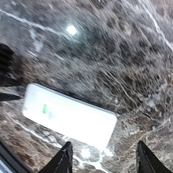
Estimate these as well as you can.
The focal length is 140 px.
Operator: Which side of the fingers is the remote at 70,116 on, and how far over?
Robot: 4.7 centimetres left
Operator: How far in front of the tool tip does the remote at 70,116 sit along the gripper's pointing direction, ignoring sideways offset?
Robot: 7.6 centimetres
